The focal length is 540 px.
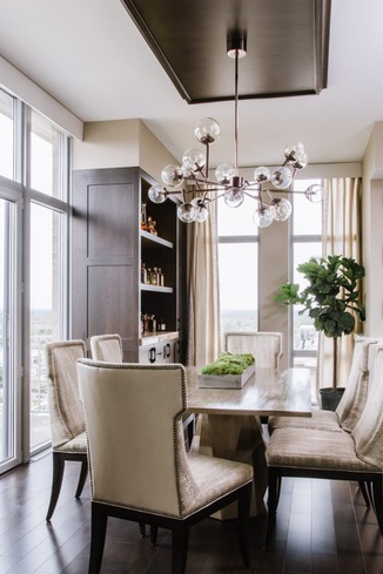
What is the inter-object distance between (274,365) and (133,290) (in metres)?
1.40

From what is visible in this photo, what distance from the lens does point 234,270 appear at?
6843mm

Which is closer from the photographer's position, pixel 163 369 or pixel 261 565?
pixel 163 369

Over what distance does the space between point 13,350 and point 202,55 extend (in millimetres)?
2456

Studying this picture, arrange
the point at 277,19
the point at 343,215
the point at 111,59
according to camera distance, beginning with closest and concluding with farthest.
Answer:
the point at 277,19 → the point at 111,59 → the point at 343,215

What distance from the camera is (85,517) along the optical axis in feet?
10.0

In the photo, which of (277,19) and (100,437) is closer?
(100,437)

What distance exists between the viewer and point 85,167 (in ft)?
16.4

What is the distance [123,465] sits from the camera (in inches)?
82.8

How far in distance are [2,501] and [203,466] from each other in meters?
1.57

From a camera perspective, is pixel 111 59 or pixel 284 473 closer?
pixel 284 473

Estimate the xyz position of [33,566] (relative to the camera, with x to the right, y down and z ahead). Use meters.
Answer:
(-0.72, 1.27, 2.48)

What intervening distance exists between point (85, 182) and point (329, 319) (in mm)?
2768

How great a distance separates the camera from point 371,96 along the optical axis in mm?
4355

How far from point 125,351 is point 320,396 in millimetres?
2309

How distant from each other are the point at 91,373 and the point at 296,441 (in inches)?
51.6

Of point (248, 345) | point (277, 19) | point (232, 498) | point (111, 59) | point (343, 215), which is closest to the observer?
point (232, 498)

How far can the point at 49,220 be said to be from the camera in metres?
4.73

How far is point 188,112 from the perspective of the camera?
4.77 metres

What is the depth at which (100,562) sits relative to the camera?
7.09ft

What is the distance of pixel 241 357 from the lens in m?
3.52

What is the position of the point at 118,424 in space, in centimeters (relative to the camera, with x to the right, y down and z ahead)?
(-28, 53, 208)

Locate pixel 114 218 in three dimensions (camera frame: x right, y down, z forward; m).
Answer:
(-0.70, -0.62, 4.89)
